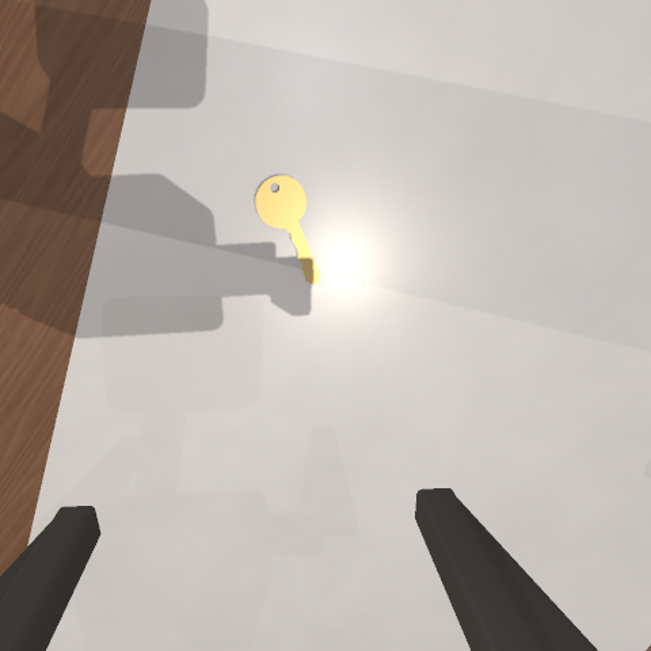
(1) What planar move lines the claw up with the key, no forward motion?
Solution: Right 0.011 metres, up 0.060 metres.
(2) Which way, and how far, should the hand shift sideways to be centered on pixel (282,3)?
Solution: Right 0.009 metres.
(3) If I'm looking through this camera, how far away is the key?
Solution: 0.185 metres.
